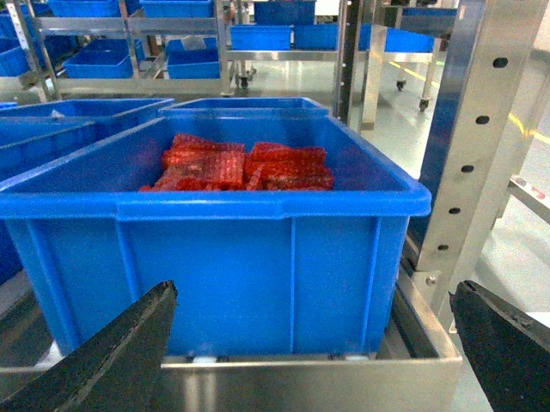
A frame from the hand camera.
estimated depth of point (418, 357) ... 33.1 centimetres
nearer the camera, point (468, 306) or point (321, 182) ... point (468, 306)
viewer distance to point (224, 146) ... 66.0 centimetres
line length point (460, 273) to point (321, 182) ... 25.6 centimetres
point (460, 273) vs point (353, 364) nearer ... point (353, 364)
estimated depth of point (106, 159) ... 43.4 centimetres
